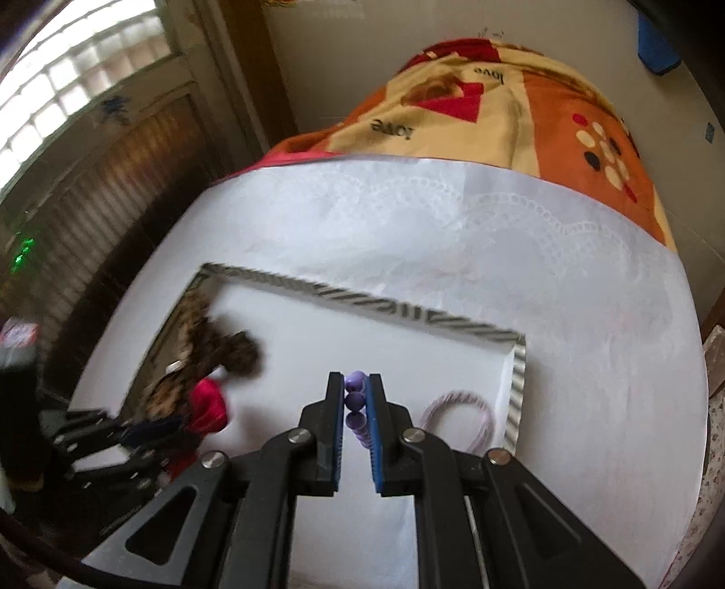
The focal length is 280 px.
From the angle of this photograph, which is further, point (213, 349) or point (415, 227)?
point (415, 227)

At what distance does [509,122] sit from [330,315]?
0.32 metres

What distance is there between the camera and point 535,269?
0.711 ft

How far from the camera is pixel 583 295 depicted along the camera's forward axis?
0.20 m

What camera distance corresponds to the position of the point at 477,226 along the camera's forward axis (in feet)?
0.77

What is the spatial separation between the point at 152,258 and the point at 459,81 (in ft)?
1.88

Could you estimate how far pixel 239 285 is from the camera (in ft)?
0.97

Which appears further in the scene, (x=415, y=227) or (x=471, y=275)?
(x=415, y=227)

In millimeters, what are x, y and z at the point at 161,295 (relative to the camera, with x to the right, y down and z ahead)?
(-258, -19, 316)

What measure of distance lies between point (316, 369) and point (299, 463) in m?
0.17

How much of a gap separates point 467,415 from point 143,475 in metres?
0.23

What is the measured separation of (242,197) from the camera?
34.5cm

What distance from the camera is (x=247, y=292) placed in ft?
0.95

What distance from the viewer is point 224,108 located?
1.509 feet

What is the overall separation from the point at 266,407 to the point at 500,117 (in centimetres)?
41.2

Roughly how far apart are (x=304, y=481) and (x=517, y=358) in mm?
185

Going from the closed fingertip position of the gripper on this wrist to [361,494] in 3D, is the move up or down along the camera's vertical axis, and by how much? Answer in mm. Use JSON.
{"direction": "down", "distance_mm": 100}

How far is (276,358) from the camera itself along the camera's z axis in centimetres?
24.3

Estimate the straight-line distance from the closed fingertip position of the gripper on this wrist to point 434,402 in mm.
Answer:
100

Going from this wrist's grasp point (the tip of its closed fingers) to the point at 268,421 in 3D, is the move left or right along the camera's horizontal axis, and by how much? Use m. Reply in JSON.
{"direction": "left", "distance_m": 0.070}

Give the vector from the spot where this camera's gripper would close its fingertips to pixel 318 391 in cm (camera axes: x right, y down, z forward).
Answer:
(-2.7, 3.1, 9.1)

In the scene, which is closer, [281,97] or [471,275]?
[471,275]

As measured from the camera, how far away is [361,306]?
0.24 meters

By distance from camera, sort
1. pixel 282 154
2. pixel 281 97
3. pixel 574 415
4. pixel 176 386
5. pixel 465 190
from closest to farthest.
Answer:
1. pixel 574 415
2. pixel 176 386
3. pixel 465 190
4. pixel 282 154
5. pixel 281 97

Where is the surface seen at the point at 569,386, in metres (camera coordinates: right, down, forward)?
(0.193, 0.068, 0.181)

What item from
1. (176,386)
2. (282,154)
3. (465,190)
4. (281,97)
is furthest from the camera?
(281,97)

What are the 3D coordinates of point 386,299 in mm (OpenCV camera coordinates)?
(29, -8, 217)
